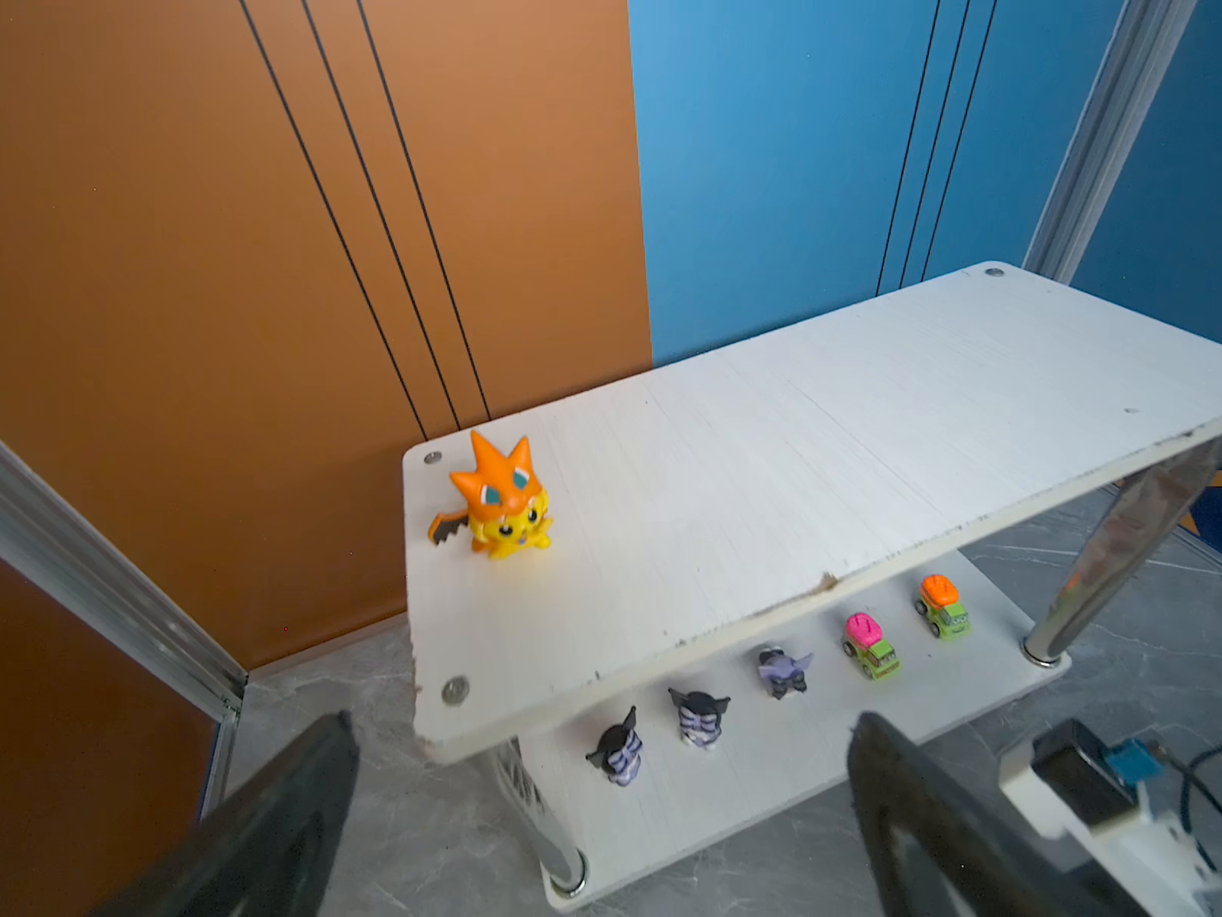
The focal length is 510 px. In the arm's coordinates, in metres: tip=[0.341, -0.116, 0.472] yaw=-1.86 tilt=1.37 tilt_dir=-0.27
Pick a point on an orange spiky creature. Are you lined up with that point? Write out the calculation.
Orange spiky creature: pixel (502, 501)
Spot straight below the gripper: (638, 912)
Offset right in the image ≈ -0.048 m
Offset up in the image ≈ 0.123 m
Image right, in the arm's axes = (cos(yaw), sin(yaw)) = (cos(-1.86), sin(-1.86)) = (-0.285, -0.958)
Image up, in the arm's axes = (-sin(yaw), cos(yaw)) = (0.958, -0.285)
Move = offset right × image right + offset up × image up = -0.048 × (-0.285, -0.958) + 0.123 × (0.958, -0.285) = (0.132, 0.011) m
Goal = tip + move = (0.341, -0.116) + (0.132, 0.011) = (0.473, -0.105) m
Distance to move = √(0.132² + 0.011²) = 0.132 m
Lined up (within 0.02 m)? 0.132 ≥ 0.02, so no
